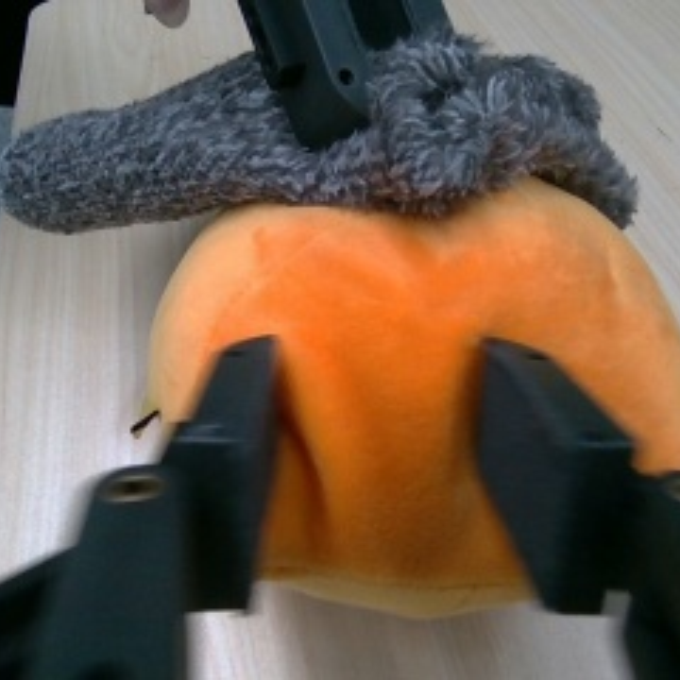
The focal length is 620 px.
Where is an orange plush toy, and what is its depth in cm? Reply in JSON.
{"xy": [457, 253], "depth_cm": 9.6}
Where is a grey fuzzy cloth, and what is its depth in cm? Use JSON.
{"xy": [485, 120], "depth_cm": 11.5}
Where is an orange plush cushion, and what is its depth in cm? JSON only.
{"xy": [378, 290], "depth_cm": 9.5}
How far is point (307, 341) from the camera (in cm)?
9.5
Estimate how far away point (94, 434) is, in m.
0.214
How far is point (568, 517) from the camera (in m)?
0.070
